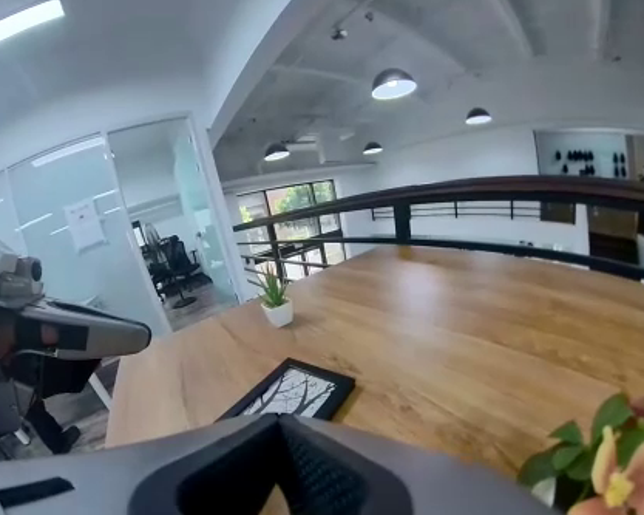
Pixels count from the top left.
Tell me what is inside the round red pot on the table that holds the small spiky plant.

The pot is white, not red; it holds the spiky green plant.

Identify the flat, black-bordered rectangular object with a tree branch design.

A picture frame

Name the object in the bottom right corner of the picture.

It is a plant with green leaves and an orange-yellow flower.

From this vantage point, how far off is the plant at (272,300)? Roughly is fine.

44 centimetres

